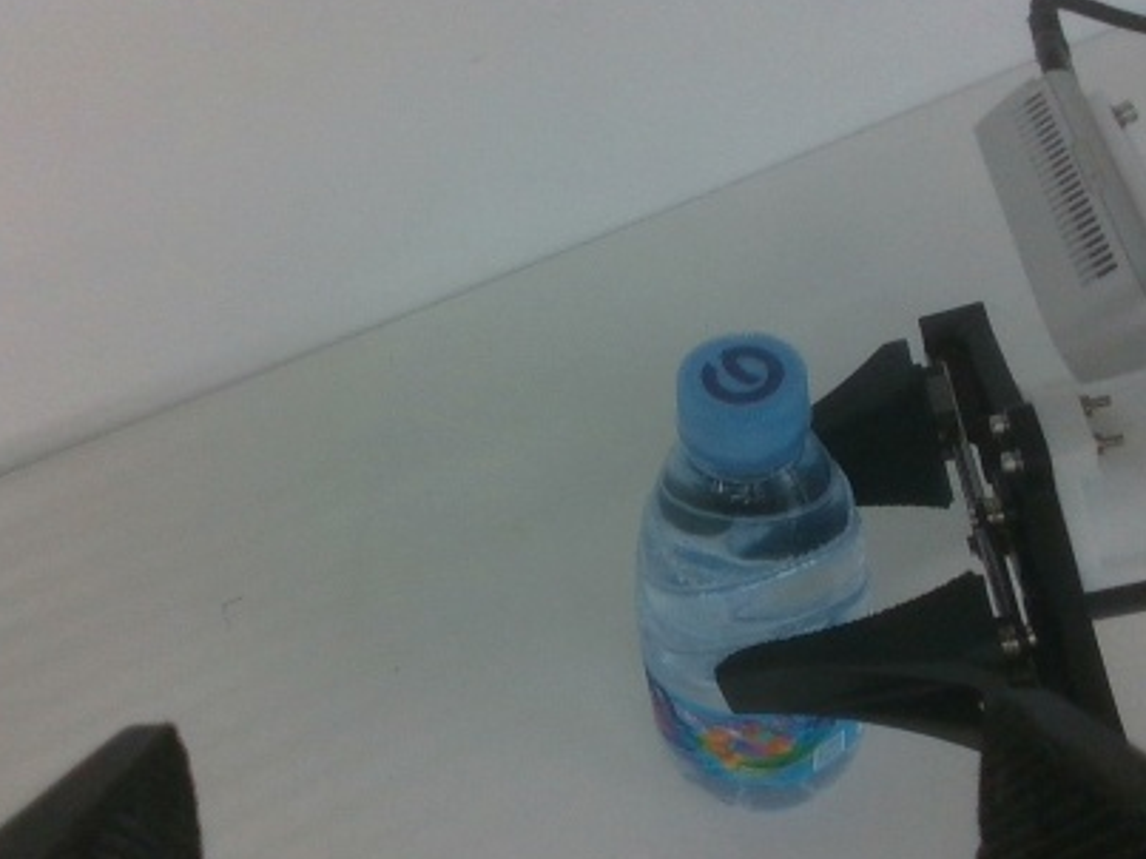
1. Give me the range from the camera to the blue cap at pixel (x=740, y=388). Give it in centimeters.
~30.2cm
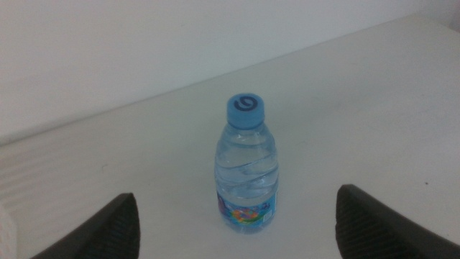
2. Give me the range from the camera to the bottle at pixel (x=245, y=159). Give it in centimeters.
~29.8cm
